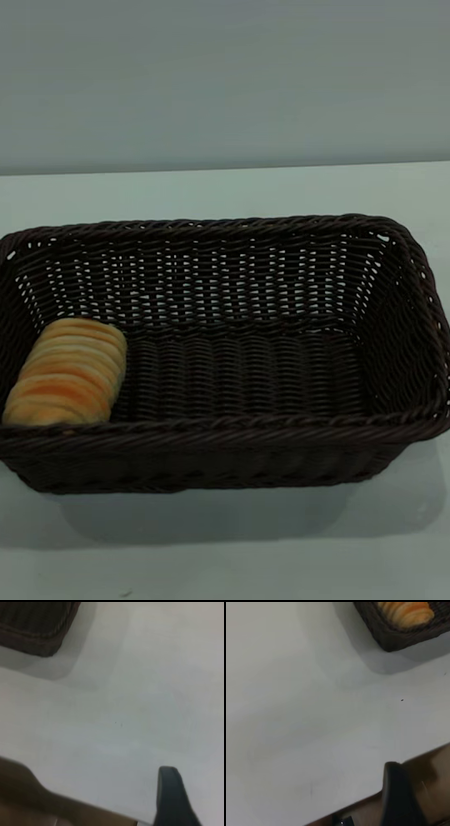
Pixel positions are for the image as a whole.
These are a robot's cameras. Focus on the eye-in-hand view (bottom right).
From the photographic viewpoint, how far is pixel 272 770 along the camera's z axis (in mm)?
410

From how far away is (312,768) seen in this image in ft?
1.350

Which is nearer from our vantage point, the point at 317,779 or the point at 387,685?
the point at 317,779

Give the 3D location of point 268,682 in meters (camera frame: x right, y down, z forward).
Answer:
(-0.111, -0.051, 0.460)

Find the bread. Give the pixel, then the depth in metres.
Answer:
(406, 611), 0.399 metres

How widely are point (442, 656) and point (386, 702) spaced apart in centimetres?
12.8

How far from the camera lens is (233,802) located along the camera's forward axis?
0.394 metres

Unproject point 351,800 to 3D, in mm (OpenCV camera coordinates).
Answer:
(18, 120, 396)

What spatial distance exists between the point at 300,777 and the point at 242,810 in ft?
0.292

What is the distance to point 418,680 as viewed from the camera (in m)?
0.465

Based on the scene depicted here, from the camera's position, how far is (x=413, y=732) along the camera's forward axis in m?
0.433

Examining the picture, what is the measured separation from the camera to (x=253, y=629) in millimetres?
496

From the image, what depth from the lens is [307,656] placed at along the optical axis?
479mm

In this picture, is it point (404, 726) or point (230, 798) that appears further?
point (404, 726)

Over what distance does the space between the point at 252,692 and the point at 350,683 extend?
0.514 feet

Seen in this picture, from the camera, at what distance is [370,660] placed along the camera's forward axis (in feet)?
1.565

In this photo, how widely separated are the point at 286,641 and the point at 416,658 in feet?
0.720
